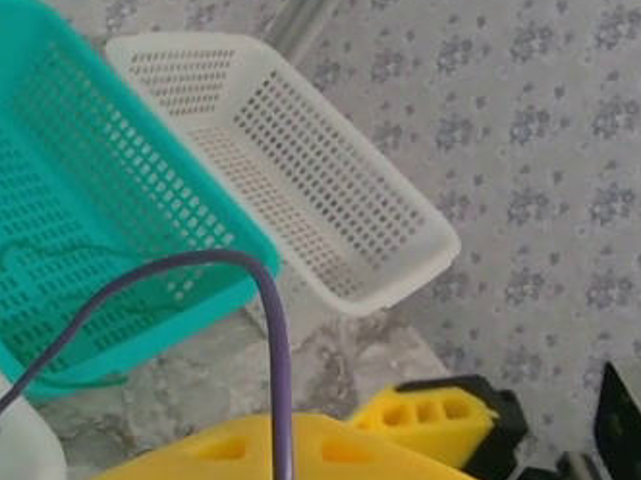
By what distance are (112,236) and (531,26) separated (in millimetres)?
477

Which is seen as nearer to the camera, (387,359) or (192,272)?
(192,272)

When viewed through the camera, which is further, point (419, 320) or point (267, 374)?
point (419, 320)

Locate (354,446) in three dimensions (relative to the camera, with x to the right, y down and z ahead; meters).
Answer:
(0.003, 0.022, 0.083)

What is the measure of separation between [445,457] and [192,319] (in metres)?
0.239

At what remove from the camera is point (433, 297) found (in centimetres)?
90.0

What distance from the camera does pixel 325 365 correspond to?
2.332 feet

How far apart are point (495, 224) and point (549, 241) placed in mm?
61

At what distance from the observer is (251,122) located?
883 millimetres

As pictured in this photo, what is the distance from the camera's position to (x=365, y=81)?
0.911 meters

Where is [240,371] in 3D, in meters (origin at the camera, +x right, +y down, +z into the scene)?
(-0.068, 0.109, 0.643)

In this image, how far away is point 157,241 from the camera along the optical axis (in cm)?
63.4

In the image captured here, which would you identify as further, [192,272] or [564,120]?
[564,120]

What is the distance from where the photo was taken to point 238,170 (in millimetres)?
842

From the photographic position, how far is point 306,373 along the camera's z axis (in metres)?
0.688

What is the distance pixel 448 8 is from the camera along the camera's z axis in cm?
83.5

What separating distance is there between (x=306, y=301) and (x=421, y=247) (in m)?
0.216
